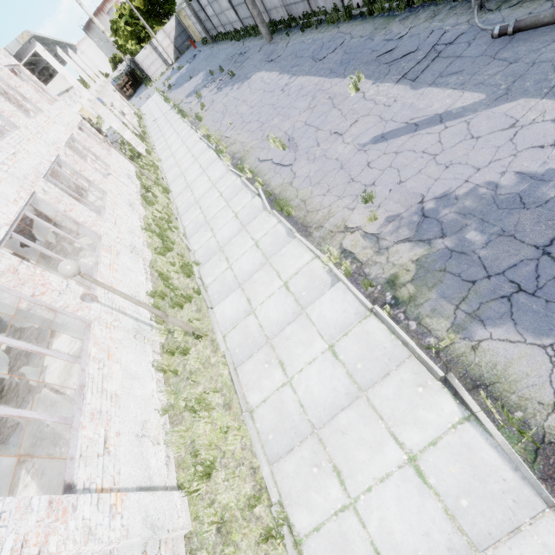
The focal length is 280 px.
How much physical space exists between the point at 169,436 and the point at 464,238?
7.06m

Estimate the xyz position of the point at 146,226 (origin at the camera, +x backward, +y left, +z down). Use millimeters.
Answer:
(-12836, 6077, -2347)

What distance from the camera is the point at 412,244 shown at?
5.29 metres

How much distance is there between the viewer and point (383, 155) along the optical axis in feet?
22.9

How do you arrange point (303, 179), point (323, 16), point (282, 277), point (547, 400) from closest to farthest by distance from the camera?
point (547, 400) → point (282, 277) → point (303, 179) → point (323, 16)

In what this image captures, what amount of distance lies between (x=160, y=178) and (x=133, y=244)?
7243 mm

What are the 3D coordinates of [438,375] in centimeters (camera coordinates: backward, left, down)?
(-389, -225, 137)

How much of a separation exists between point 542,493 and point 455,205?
432 centimetres

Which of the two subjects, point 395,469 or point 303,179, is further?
point 303,179

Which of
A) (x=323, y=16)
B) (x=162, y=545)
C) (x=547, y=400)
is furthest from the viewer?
(x=323, y=16)

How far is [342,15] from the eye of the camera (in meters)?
13.0

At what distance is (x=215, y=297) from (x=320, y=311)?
132 inches

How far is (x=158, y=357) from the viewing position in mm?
7582

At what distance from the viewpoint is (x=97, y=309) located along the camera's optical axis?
6.71 metres

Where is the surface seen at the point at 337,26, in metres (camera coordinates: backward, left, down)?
(-13.27, -2.88, -12.00)

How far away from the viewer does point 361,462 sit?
3.97 meters

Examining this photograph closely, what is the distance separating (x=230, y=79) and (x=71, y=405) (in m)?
20.7

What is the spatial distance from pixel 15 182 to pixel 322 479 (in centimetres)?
1067

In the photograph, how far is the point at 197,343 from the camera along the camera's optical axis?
7156 mm

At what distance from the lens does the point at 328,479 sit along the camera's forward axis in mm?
4082

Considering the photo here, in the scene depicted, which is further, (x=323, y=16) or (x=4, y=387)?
(x=323, y=16)

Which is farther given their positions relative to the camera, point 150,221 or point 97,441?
point 150,221

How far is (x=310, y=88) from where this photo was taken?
11.4 meters
